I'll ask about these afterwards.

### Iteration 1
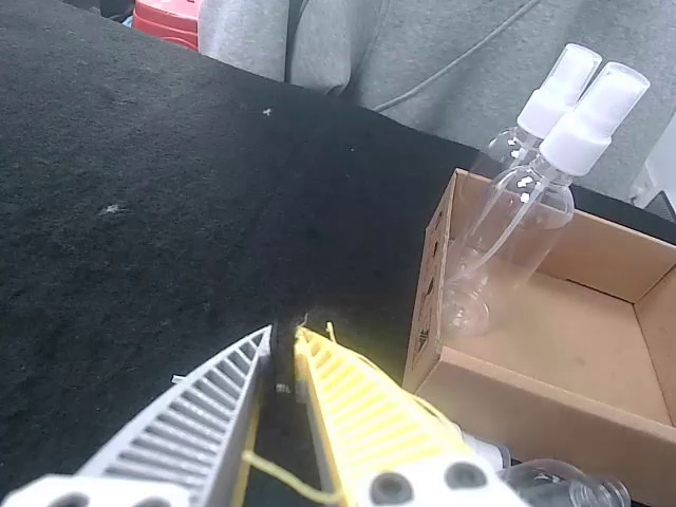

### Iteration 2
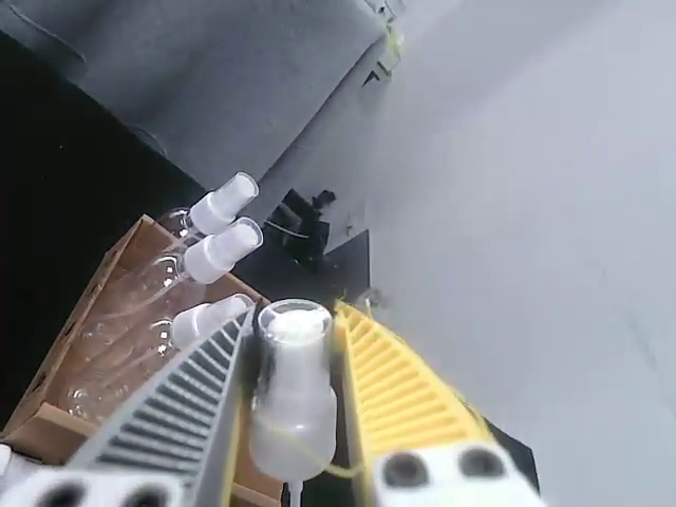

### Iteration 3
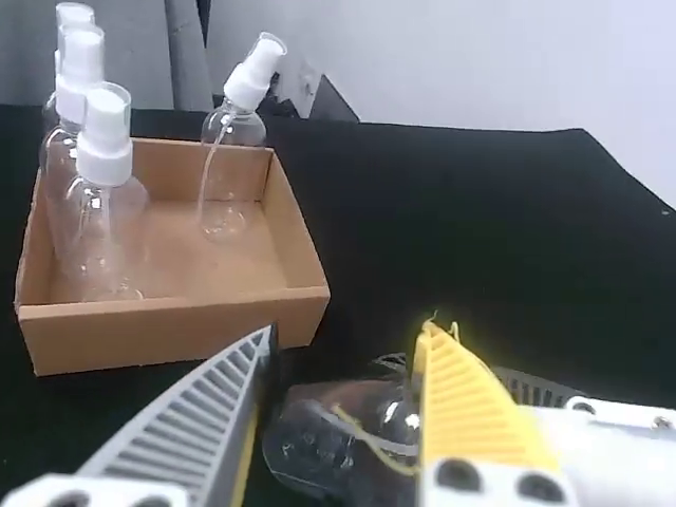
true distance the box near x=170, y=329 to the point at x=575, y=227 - 45 centimeters
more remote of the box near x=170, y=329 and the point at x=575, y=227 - The point at x=575, y=227
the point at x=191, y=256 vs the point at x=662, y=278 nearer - The point at x=191, y=256
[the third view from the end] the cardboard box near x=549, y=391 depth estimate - 19 centimeters
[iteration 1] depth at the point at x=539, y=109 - 25 centimeters
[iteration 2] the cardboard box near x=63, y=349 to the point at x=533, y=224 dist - 96 centimeters
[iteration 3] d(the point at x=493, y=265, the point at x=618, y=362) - 12 centimeters
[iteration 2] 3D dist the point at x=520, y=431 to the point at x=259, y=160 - 64 centimeters
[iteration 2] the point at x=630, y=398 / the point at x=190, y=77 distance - 79 centimeters
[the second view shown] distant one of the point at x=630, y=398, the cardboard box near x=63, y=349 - The point at x=630, y=398
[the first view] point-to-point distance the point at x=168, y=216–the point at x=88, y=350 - 10 centimeters
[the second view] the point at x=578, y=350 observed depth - 82 centimeters
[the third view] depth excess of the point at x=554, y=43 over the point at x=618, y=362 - 37 centimeters
